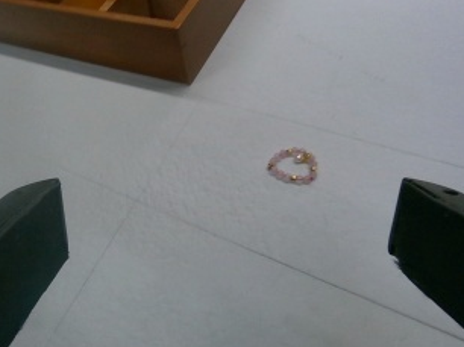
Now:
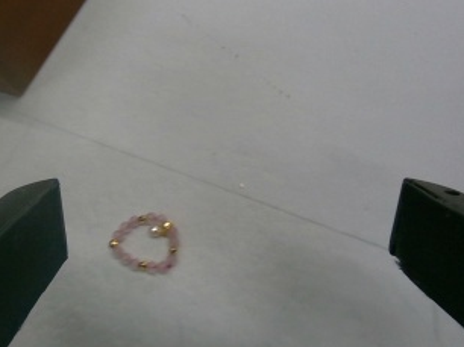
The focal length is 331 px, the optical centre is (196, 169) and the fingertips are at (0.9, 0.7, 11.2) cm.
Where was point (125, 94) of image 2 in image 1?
[263, 81]
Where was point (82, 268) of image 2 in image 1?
[249, 182]
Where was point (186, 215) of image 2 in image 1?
[318, 150]
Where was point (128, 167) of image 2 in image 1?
[273, 122]
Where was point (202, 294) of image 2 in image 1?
[337, 196]
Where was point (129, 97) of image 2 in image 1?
[267, 83]
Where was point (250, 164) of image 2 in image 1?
[360, 120]
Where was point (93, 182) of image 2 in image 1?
[249, 132]
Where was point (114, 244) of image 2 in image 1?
[271, 166]
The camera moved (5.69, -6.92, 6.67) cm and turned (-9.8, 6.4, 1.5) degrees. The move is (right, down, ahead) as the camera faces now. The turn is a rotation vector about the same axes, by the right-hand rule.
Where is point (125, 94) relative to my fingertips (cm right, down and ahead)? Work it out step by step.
In image 1: (263, 81)
Lens distortion: small
Without the rotation = (263, 81) rotated by (9.8, -6.4, -1.5) degrees = (225, 17)
Shift in x = 225 - 125 = 100 px
Pixels from centre = 225 - 196 = 29 px
Depth = (focal length × move right - pixels from centre × move ahead) / shift = (331 × 5.69 - 29 × 6.67) / 100 = (1883.39 - 193.43) / 100 = 1689.96 / 100 = 16.9 cm
Right of the camera = (x - centre x) × depth / focal length = (125 - 196) × 16.9 / 331 = -3.6 cm
Down from the camera = (y - centre y) × depth / focal length = (94 - 169) × 16.9 / 331 = -3.8 cm
Offset = (right, down, depth) - fingertips = (-3.6, -3.8, 16.9) - (0.9, 0.7, 11.2) = (-4.5, -4.5, 5.7) cm
Between the fingers? no
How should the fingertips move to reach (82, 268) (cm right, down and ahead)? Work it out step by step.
In image 1: (249, 182)
Lens distortion: small
Without the rotation = (249, 182) rotated by (9.8, -6.4, -1.5) degrees = (211, 124)
Shift in y = 124 - 268 = -144 px
Pixels from centre = 124 - 169 = -45 px
Depth = (focal length × move down - pixels from centre × move ahead) / shift = (331 × (-6.92) - (-45) × 6.67) / (-144) = (-2290.52 - (-300.15)) / (-144) = -1990.37 / (-144) = 13.8 cm
Right of the camera = (x - centre x) × depth / focal length = (82 - 196) × 13.8 / 331 = -4.8 cm
Down from the camera = (y - centre y) × depth / focal length = (268 - 169) × 13.8 / 331 = 4.1 cm
Offset = (right, down, depth) - fingertips = (-4.8, 4.1, 13.8) - (0.9, 0.7, 11.2) = (-5.7, 3.4, 2.6) cm
Between the fingers? no
